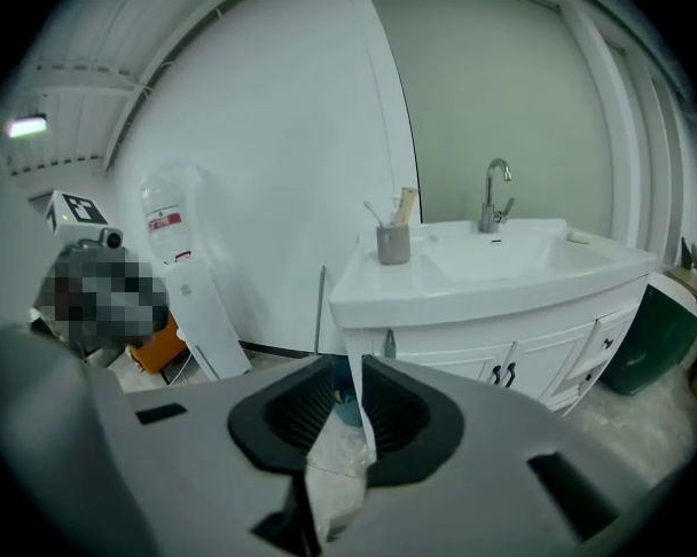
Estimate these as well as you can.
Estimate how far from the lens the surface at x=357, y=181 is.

654 mm.

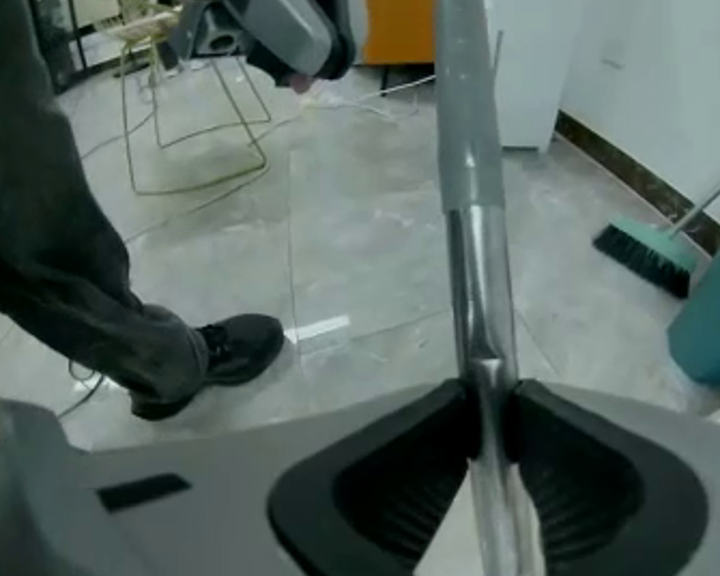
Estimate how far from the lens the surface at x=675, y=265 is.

484 mm.

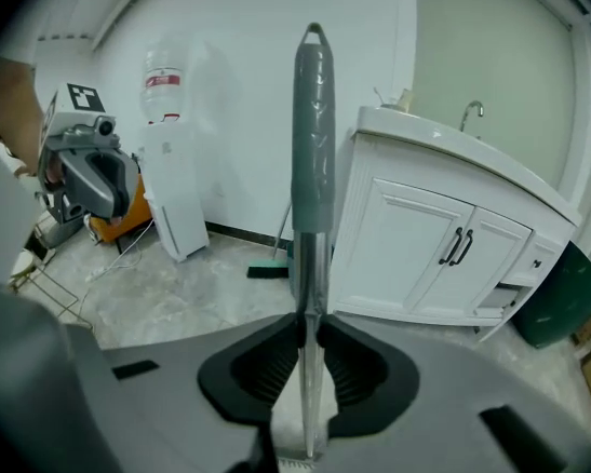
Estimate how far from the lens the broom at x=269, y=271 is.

945 mm.

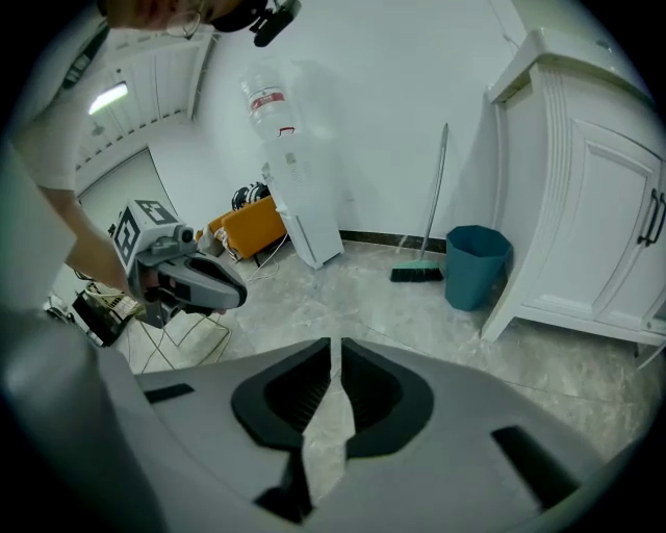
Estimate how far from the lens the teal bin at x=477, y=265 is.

384 mm.

